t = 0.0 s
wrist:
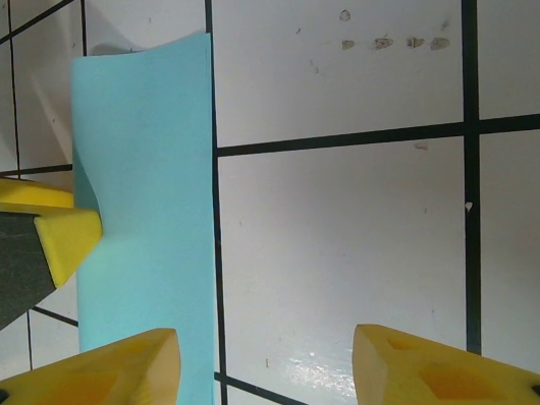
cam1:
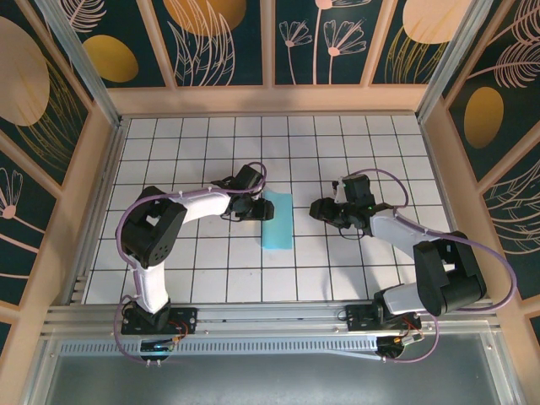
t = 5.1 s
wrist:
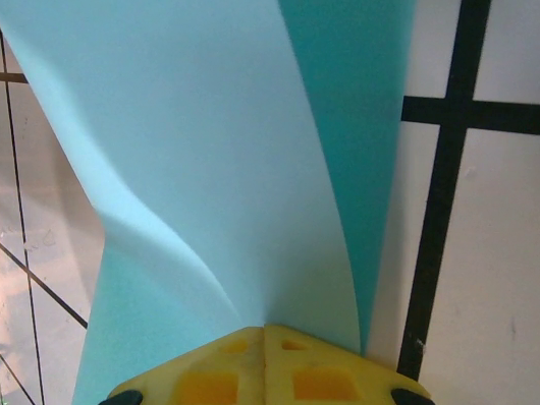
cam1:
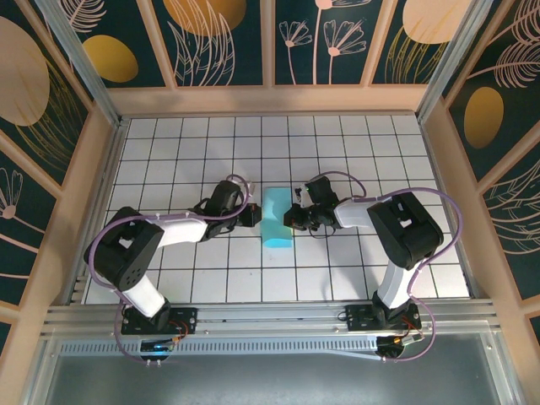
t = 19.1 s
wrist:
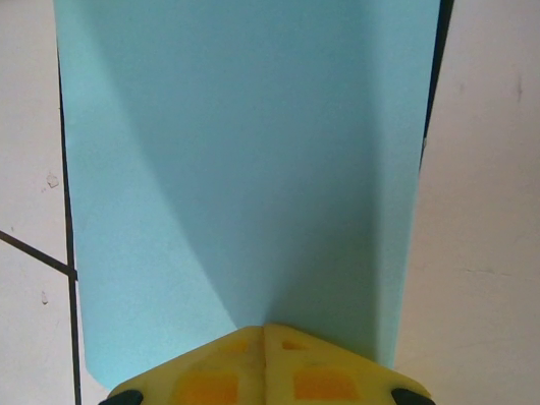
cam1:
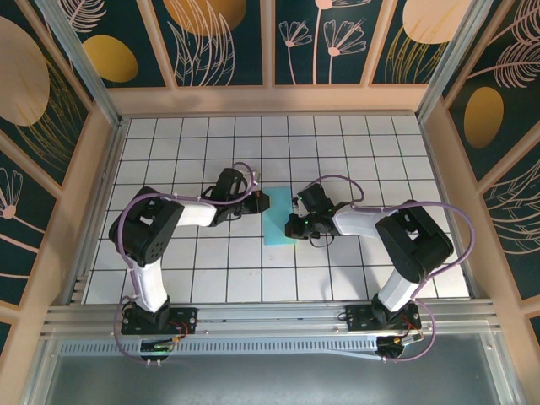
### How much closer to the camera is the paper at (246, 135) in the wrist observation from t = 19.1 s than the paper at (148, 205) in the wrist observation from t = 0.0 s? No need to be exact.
12 centimeters

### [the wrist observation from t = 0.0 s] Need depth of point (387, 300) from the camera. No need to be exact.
about 13 centimeters

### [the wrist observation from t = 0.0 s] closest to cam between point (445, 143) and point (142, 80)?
point (445, 143)

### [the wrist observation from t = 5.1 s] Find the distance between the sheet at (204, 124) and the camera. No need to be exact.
about 10 centimeters

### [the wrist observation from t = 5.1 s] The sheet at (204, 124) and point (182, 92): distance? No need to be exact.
about 1 centimeter

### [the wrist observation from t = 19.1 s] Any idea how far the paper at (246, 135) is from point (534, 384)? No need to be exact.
about 7 centimeters

